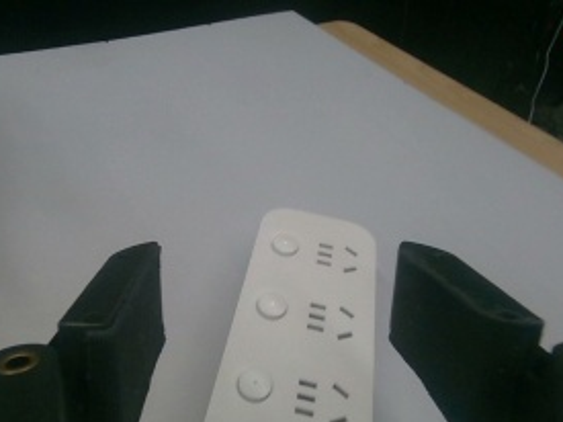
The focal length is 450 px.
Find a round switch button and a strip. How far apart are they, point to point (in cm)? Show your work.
Round switch button: at (254, 386), depth: about 18.8 cm
Strip: at (299, 347), depth: about 20.4 cm
Offset in the image plane: about 2.5 cm
Depth offset = 20.4 - 18.8 = 1.6 cm
Distance = sqrt(offset in the image plane^2 + depth offset^2) = sqrt(2.5^2 + 1.6^2) = 3.0 cm
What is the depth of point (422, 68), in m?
0.503
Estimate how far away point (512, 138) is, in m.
0.413
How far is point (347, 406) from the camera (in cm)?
18.7
